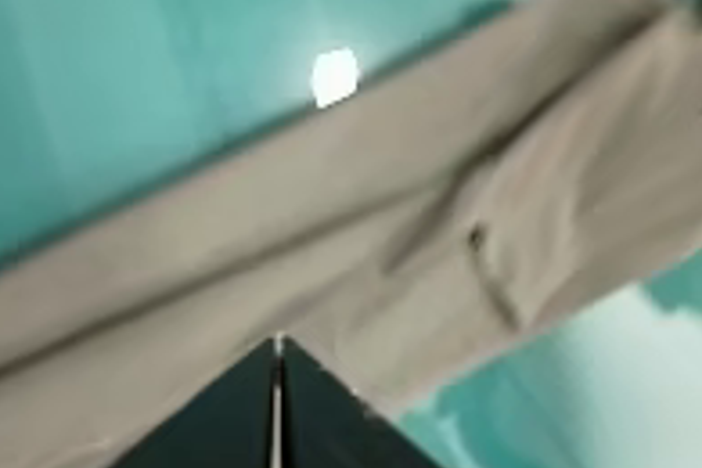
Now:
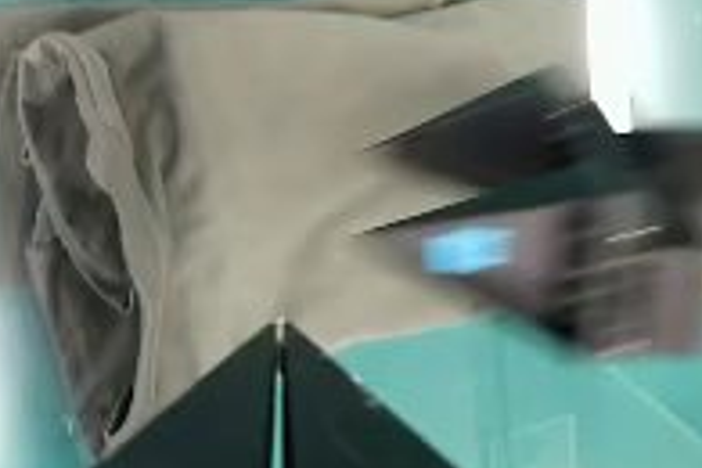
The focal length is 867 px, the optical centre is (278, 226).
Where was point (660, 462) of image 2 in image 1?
out of view
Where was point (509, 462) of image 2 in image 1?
out of view
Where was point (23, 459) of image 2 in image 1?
out of view
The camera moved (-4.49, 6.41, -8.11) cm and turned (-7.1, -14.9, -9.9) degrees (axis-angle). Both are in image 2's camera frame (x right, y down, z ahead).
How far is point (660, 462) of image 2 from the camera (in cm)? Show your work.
Match in image 1: out of view, so can't triangulate
Estimated depth: about 57.4 cm
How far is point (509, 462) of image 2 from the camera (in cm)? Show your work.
Match in image 1: out of view, so can't triangulate
Estimated depth: about 53.8 cm
